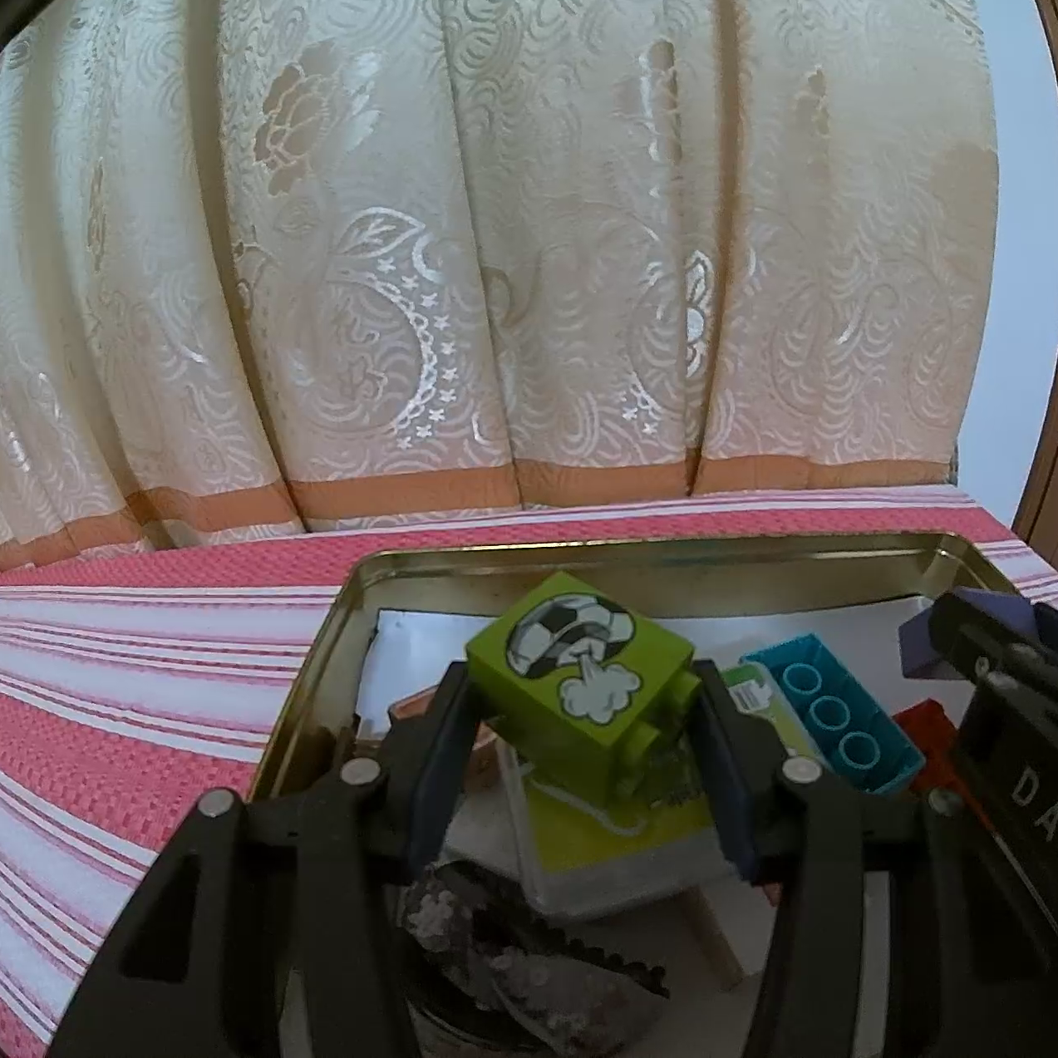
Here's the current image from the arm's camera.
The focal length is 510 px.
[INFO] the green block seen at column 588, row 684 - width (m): 0.046
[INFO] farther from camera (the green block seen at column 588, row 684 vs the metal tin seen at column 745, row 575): metal tin
